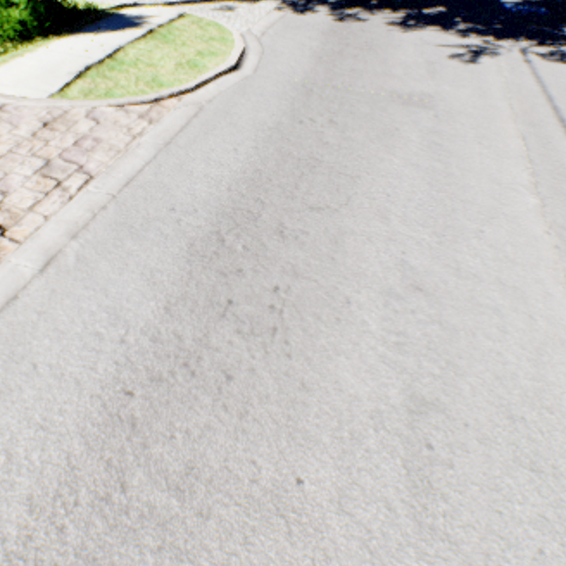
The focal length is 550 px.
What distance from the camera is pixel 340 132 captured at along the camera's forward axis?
24.5ft

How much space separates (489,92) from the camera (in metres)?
9.32

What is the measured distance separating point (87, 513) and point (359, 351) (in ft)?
7.31

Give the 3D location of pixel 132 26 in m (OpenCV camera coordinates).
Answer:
(-3.00, -5.11, 10.06)

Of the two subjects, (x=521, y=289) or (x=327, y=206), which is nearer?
(x=521, y=289)

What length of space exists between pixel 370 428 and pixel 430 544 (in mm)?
719

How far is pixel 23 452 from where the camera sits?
3373 mm

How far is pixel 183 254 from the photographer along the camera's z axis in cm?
501

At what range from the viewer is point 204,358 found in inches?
164

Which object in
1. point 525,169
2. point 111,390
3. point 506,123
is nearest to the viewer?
point 111,390

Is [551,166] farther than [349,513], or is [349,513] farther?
[551,166]

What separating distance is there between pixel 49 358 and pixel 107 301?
69cm

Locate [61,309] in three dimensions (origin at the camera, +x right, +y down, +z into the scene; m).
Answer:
(-1.78, 0.21, 4.27)

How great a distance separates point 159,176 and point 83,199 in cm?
93

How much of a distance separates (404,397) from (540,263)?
240 centimetres

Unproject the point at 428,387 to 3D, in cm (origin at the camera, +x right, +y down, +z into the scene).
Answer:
(99, 69, 431)

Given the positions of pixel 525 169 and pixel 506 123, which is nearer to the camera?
pixel 525 169

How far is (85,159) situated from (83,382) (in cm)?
319

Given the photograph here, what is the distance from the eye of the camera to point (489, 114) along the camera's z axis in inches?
337

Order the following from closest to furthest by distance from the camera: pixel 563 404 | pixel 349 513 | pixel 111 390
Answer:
pixel 349 513 → pixel 111 390 → pixel 563 404

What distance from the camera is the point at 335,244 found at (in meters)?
5.47

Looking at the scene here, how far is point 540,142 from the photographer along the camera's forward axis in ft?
26.0

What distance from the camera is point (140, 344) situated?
4.15m
